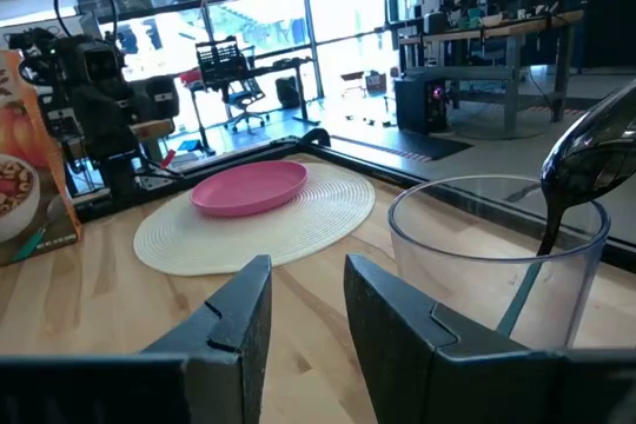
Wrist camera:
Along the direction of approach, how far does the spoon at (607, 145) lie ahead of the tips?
73 millimetres
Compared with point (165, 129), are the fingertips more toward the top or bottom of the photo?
Bottom
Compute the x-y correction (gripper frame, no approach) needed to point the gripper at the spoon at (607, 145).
Right by 135 millimetres / up by 25 millimetres
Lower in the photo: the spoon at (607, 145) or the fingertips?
The fingertips
